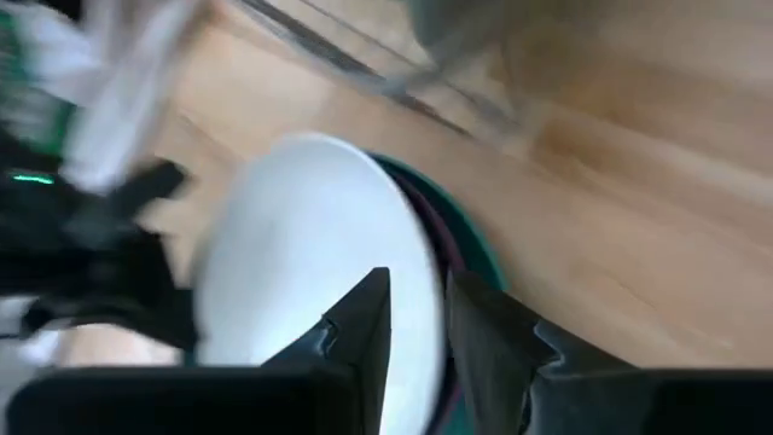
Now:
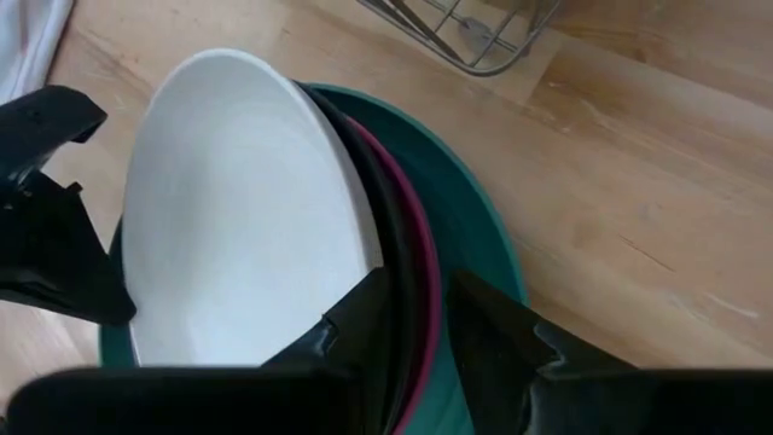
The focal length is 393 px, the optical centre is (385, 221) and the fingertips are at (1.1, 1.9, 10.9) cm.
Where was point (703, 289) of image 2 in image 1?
[688, 324]
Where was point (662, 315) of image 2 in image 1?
[651, 345]
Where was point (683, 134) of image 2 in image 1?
[654, 184]
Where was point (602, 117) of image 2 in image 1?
[588, 171]
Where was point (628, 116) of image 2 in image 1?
[609, 170]
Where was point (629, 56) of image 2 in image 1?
[606, 119]
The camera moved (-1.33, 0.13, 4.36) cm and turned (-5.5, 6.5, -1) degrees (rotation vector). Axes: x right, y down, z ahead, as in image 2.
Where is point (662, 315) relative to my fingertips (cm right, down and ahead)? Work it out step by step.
Match in image 1: (651, 345)
Lens distortion: small
With the camera's turn undone = (651, 345) rotated by (5.5, -6.5, 1) degrees = (583, 302)
Disparity in x = 583 - 662 = -79 px
Pixels from centre = 583 - 385 = 198 px
Depth = (focal length * move right - pixels from centre * move ahead) / disparity = (393 * (-1.33) - 198 * 4.36) / (-79) = (-522.69 - 863.28) / (-79) = -1385.97 / (-79) = 17.5 cm
Right of the camera ≈ 12.5 cm
Down from the camera ≈ 4.3 cm
From the fingertips = (right, down, depth) - fingertips = (12.5, 4.3, 17.5) - (1.1, 1.9, 10.9) = (11.4, 2.4, 6.6) cm
Is that point where the fingertips would close? no
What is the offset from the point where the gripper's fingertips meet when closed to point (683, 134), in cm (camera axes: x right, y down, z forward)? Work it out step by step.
Match in image 1: (654, 184)
Lens distortion: small
With the camera's turn undone = (654, 184) rotated by (5.5, -6.5, 1) degrees = (597, 153)
Disparity in x = 597 - 683 = -86 px
Pixels from centre = 597 - 385 = 212 px
Depth = (focal length * move right - pixels from centre * move ahead) / disparity = (393 * (-1.33) - 212 * 4.36) / (-86) = (-522.69 - 924.32) / (-86) = -1447.01 / (-86) = 16.8 cm
Right of the camera ≈ 12.9 cm
Down from the camera ≈ -3.8 cm
From the fingertips = (right, down, depth) - fingertips = (12.9, -3.8, 16.8) - (1.1, 1.9, 10.9) = (11.8, -5.7, 5.9) cm
Is that point where the fingertips would close? no
